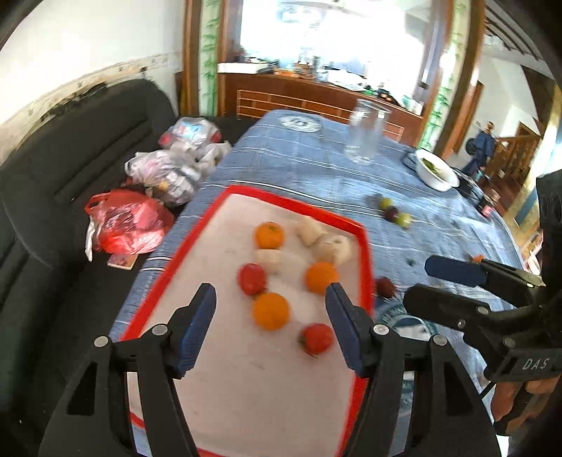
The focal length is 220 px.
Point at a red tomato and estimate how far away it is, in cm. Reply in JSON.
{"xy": [252, 280], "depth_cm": 20.2}
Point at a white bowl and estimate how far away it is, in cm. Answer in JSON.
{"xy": [449, 180], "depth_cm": 44.1}
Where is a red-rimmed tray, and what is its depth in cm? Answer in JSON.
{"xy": [254, 396], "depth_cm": 14.5}
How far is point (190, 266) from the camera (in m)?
0.221
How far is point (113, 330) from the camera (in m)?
0.171
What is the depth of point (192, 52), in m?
0.959
